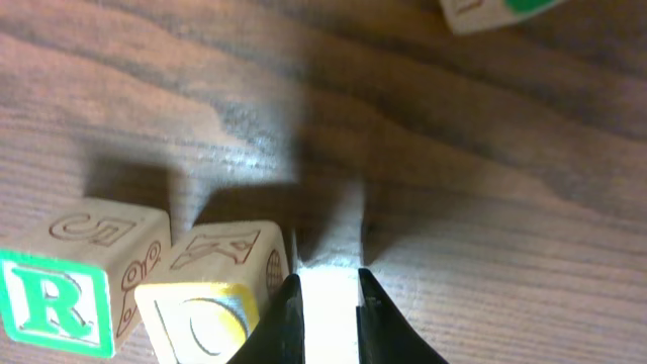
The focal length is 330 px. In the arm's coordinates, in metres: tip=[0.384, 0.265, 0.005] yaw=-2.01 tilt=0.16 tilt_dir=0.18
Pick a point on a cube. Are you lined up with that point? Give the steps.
Cube: pixel (203, 297)
Spot straight below the gripper: (323, 276)
Gap right in the picture: about -0.027 m
Gap up in the picture: about 0.012 m (measured in the arm's xy plane; from this camera angle, the point appears below the landing spot)
Picture right, in the arm's axes = (cos(yaw), sin(yaw)) = (cos(-2.01), sin(-2.01)) = (-0.425, -0.905)
Picture up, in the arm's axes = (-sin(yaw), cos(yaw)) = (0.905, -0.425)
Move = gap right * picture right + gap up * picture up = -0.027 * (-0.425, -0.905) + 0.012 * (0.905, -0.425) = (0.022, 0.019) m
Target = tip + move = (0.384, 0.265) + (0.022, 0.019) = (0.406, 0.284) m
Distance to move = sqrt(0.022^2 + 0.019^2) = 0.029 m
Lined up (within 0.02 m)? 0.029 >= 0.02, so no
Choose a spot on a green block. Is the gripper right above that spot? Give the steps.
Green block: pixel (55, 304)
Spot straight below the gripper: (323, 276)
Gap right in the picture: about -0.064 m
Gap up in the picture: about 0.007 m (measured in the arm's xy plane; from this camera angle, the point appears below the landing spot)
Picture right, in the arm's axes = (cos(yaw), sin(yaw)) = (cos(-2.01), sin(-2.01)) = (-0.425, -0.905)
Picture up, in the arm's axes = (-sin(yaw), cos(yaw)) = (0.905, -0.425)
Move = gap right * picture right + gap up * picture up = -0.064 * (-0.425, -0.905) + 0.007 * (0.905, -0.425) = (0.034, 0.055) m
Target = tip + move = (0.384, 0.265) + (0.034, 0.055) = (0.418, 0.320) m
Distance to move = sqrt(0.034^2 + 0.055^2) = 0.065 m
Lined up (within 0.02 m)? 0.065 >= 0.02, so no
